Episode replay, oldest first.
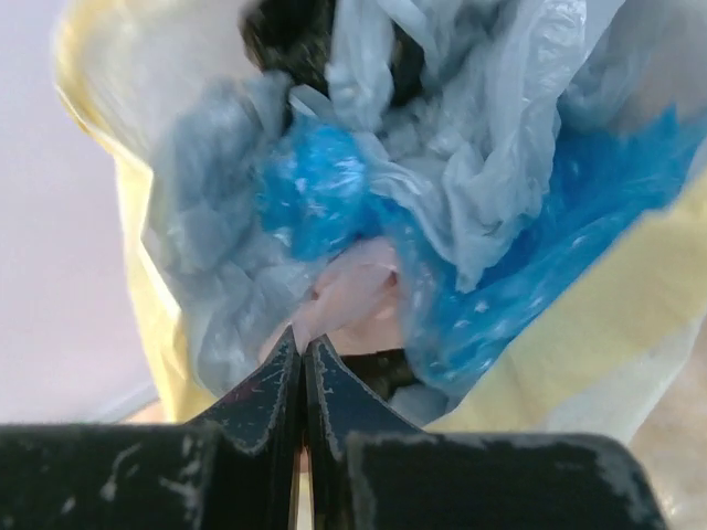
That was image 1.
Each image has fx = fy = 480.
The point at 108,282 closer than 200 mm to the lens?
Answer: No.
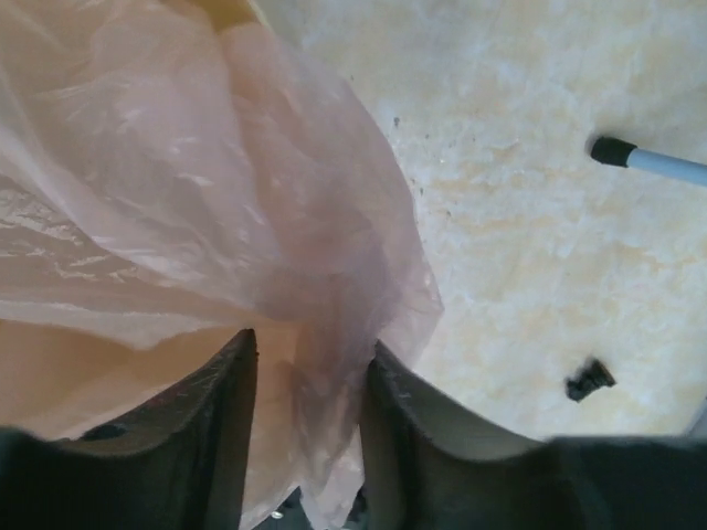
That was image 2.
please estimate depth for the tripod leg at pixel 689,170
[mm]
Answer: 331 mm.
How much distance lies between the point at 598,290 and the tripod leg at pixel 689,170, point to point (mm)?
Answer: 129 mm.
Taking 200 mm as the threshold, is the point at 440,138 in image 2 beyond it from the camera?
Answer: Yes.
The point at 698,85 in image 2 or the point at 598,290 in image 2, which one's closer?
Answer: The point at 698,85 in image 2.
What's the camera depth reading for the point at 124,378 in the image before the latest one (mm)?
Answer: 654 mm.
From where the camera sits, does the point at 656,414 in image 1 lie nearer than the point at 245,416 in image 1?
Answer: No.
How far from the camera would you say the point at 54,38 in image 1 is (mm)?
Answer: 308 mm.
